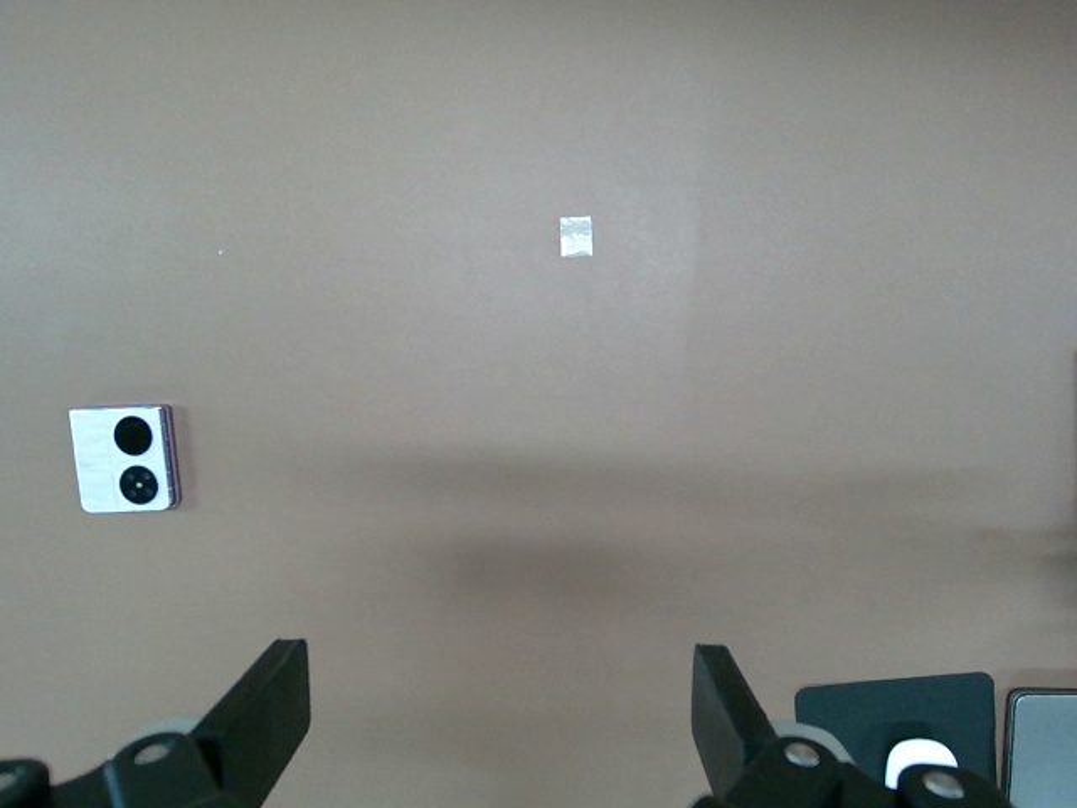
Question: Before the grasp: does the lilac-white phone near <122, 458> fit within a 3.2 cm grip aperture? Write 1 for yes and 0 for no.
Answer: 0

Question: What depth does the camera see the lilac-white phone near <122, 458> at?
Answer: 514 mm

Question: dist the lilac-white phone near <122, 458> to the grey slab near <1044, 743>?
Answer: 778 mm

